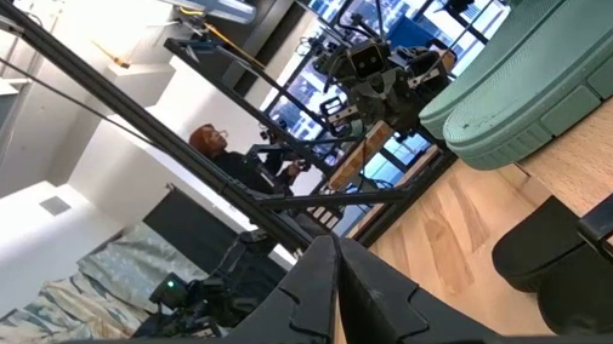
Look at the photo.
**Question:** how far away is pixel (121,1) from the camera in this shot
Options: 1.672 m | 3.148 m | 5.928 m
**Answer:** 3.148 m

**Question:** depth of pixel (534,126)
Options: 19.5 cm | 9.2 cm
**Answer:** 19.5 cm

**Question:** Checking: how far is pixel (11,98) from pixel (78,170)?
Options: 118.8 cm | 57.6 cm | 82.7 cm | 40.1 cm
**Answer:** 118.8 cm

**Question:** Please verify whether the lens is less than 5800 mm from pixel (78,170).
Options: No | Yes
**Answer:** Yes

